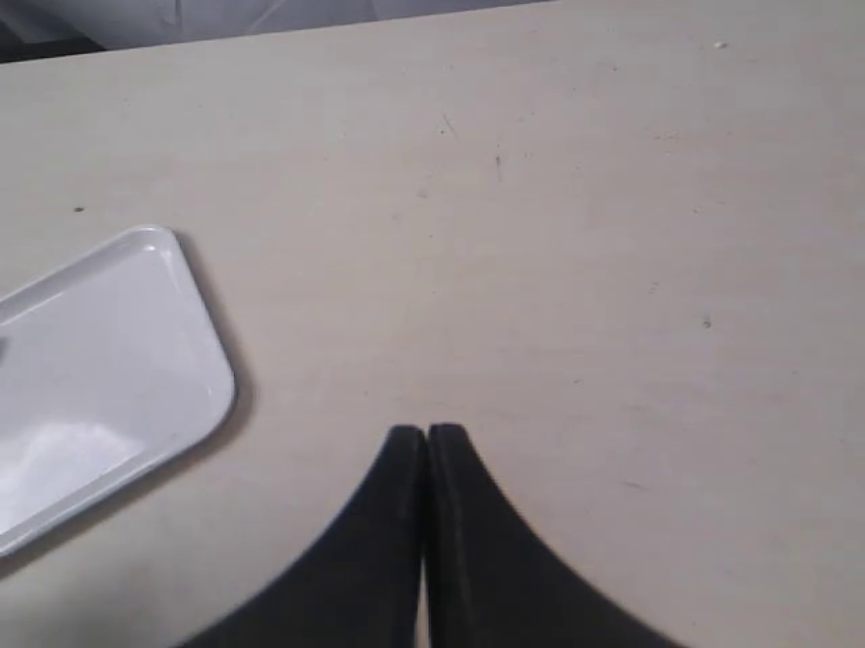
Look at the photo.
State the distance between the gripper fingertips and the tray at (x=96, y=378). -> approx. 39.8 cm
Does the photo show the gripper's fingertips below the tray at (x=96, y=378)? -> yes
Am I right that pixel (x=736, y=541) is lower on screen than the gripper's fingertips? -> yes
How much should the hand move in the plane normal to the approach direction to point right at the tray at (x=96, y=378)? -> left: 21.9 cm, then down: 13.6 cm
